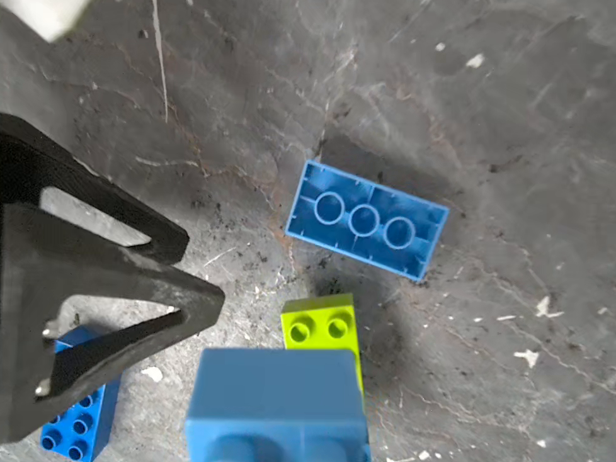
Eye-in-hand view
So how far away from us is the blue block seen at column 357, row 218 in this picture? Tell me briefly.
About 191 millimeters.

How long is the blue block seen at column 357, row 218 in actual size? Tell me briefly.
Roughly 65 millimeters.

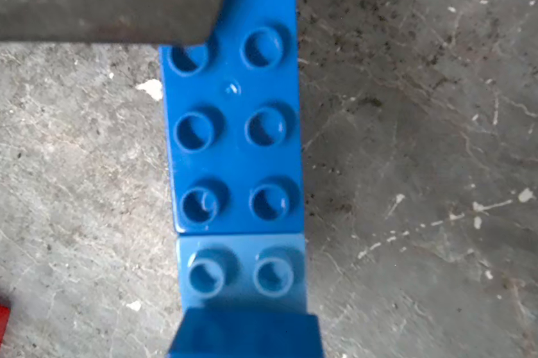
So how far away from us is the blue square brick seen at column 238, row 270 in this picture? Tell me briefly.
About 101 millimeters.

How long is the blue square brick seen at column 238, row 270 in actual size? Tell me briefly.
Roughly 29 millimeters.

